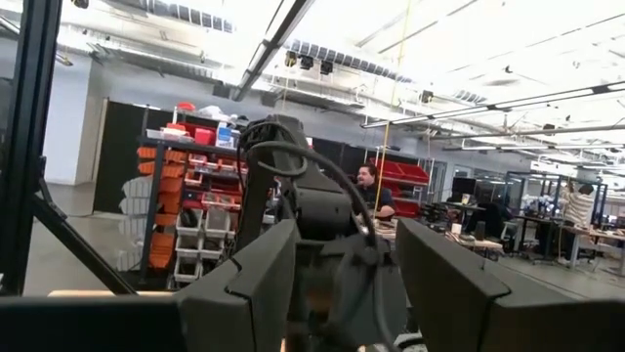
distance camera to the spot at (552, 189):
4.927 meters
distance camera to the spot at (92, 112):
4.552 meters
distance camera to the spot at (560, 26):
3.106 meters
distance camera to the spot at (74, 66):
4.547 meters
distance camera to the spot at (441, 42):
3.617 meters
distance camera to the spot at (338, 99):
4.688 meters
